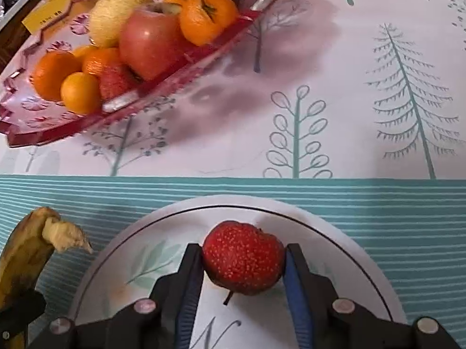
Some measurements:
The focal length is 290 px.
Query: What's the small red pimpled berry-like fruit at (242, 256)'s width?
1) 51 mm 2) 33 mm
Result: 2)
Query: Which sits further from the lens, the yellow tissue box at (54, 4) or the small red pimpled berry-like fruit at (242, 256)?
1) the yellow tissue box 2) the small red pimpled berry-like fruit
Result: 1)
